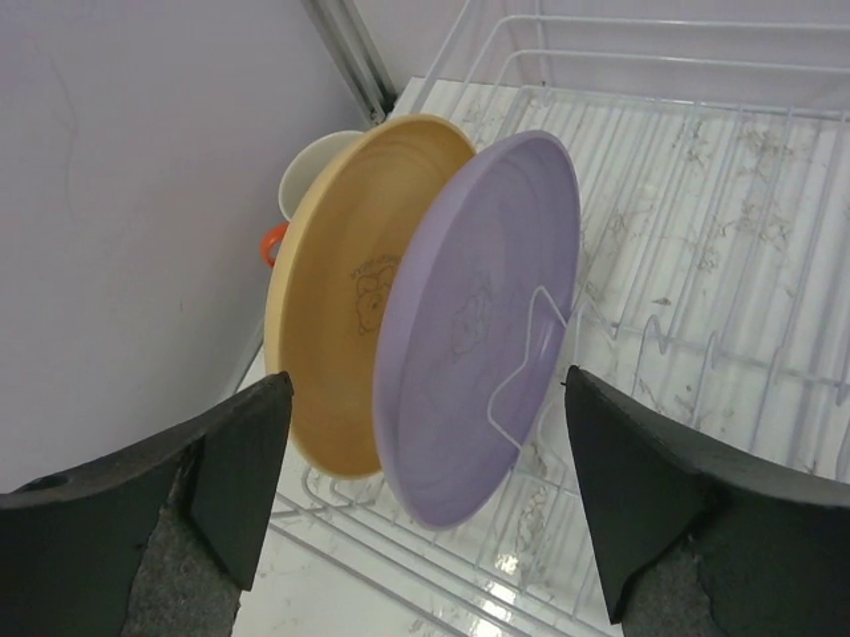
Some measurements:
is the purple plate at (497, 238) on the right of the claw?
Yes.
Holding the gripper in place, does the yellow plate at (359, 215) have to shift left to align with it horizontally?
No.
